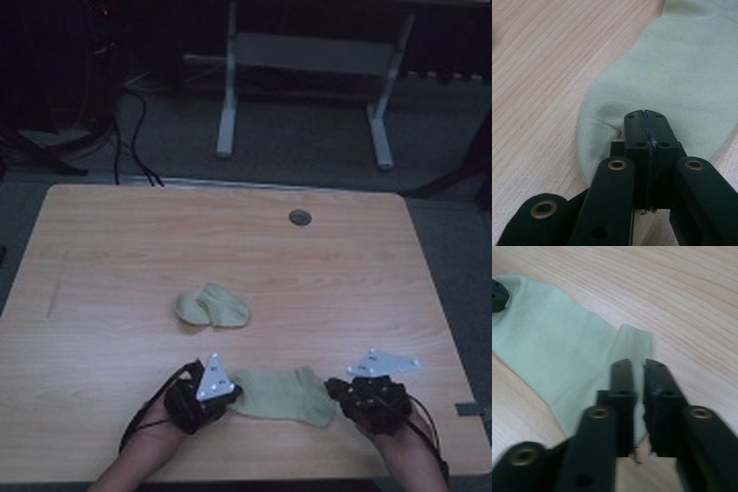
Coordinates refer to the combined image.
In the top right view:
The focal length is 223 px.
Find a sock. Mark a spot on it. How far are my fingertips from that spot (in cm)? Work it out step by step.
Where the fingertips would meet: pixel (641, 138), depth ≈ 11.4 cm
Sock: pixel (701, 66), depth ≈ 13.5 cm
Forward = object depth - fingertip depth = 13.5 - 11.4 = 2.1 cm
Right of the fingertips ≈ 3.9 cm
Down from the fingertips ≈ -4.2 cm
Straight-line distance = sqrt(forward^2 + right^2 + down^2) = sqrt(2.1^2 + 3.9^2 + (-4.2)^2) = 6.1 cm
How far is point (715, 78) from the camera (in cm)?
13.1
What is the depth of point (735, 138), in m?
0.113
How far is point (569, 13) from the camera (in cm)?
17.0
